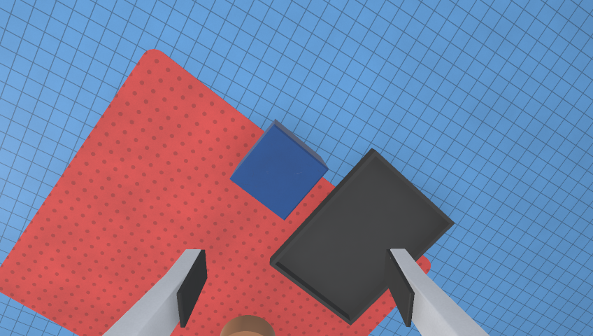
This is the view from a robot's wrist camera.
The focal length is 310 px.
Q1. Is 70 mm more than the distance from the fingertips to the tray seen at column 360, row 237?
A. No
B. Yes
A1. A. No

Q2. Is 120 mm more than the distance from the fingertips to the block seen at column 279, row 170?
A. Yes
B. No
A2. A. Yes

